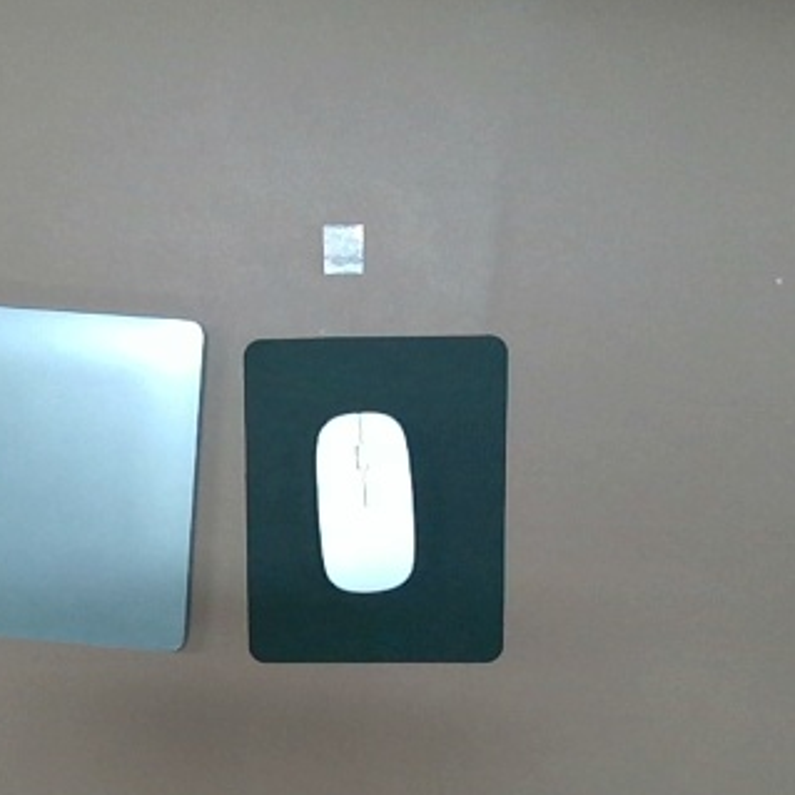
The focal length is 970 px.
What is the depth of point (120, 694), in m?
0.638
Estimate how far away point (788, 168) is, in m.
0.572
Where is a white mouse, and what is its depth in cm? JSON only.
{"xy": [360, 459], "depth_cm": 60.8}
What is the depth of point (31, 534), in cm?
61.9
